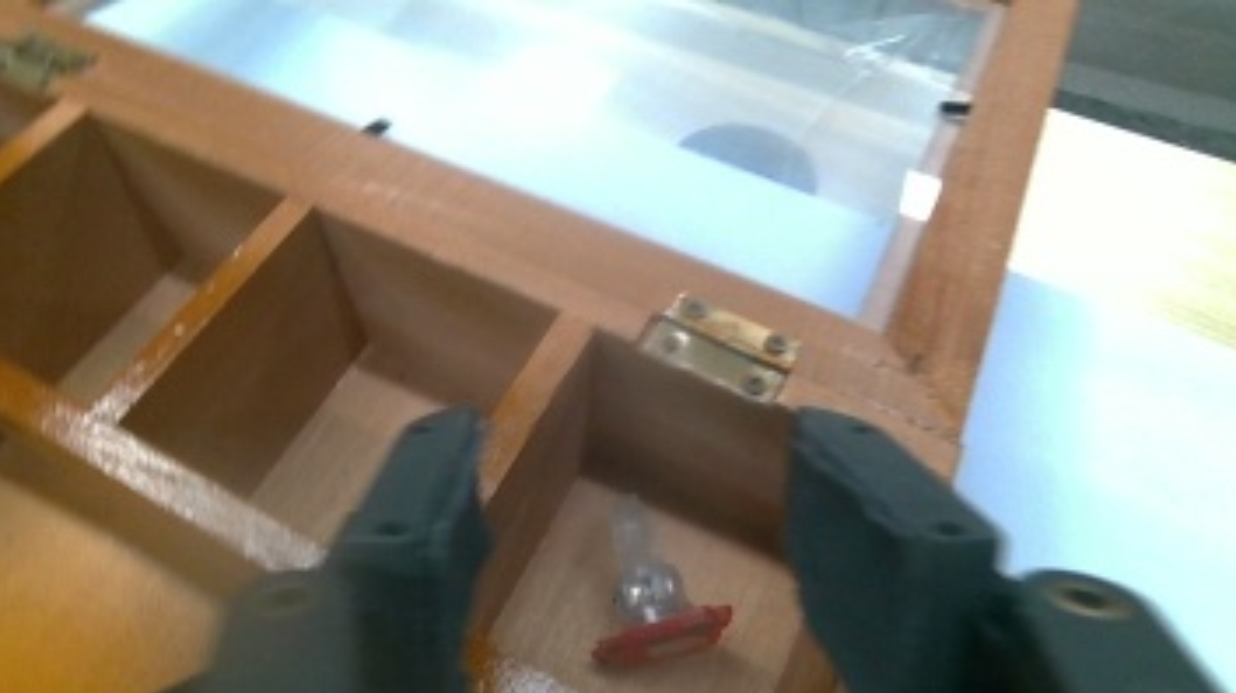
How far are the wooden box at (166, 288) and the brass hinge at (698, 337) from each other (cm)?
14.8 cm
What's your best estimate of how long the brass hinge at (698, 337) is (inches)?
1.0 in
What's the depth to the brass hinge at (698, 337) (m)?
0.136 m
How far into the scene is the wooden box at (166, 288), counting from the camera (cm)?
20.2 cm
